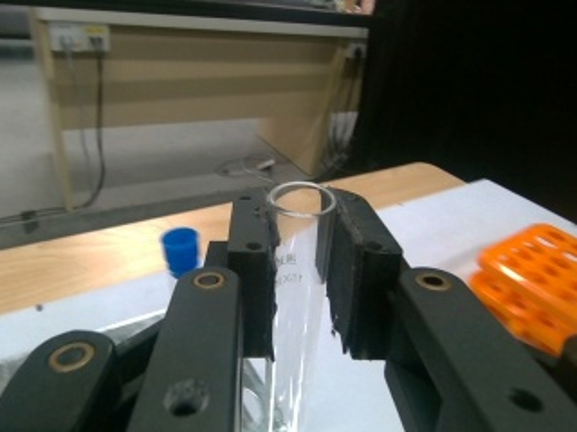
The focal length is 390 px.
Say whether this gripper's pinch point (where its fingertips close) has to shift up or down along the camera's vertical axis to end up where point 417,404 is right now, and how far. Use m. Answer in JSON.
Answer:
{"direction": "down", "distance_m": 0.032}

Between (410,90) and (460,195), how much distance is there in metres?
0.946

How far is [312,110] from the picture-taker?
6.073 feet

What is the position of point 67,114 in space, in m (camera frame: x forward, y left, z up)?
(1.275, 0.756, 0.349)

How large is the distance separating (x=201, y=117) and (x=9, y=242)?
0.831 meters

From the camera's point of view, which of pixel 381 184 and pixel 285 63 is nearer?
pixel 381 184

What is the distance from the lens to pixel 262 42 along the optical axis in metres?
1.508

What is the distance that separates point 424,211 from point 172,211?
1243 millimetres

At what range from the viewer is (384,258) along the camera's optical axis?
0.081 metres

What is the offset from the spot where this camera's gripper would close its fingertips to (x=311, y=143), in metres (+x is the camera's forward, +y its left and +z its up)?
(1.841, -0.107, 0.363)

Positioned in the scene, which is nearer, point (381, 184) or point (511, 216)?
point (511, 216)

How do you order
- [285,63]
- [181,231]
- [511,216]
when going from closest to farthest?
[181,231] → [511,216] → [285,63]

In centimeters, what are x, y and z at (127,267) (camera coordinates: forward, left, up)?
(34.7, 14.8, -4.7)

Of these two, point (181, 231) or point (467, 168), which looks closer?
point (181, 231)

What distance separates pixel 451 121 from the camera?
132.2 centimetres

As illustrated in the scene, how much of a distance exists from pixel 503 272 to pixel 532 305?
0.132 ft

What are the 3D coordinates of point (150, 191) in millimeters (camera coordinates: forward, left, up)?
(1659, 601, 106)

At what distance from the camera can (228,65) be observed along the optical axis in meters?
1.494

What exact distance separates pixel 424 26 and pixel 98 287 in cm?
132.6

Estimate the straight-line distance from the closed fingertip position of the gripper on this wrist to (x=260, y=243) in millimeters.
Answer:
31

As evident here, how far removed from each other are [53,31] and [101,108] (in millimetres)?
281

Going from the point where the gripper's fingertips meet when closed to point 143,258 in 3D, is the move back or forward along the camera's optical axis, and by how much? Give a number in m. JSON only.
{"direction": "forward", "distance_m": 0.250}

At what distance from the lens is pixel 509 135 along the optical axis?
117.6 cm

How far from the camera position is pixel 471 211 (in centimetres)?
51.2

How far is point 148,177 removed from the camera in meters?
1.765

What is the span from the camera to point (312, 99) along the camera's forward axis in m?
1.811

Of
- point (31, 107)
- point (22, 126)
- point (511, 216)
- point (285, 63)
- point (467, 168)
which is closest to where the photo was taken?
point (511, 216)
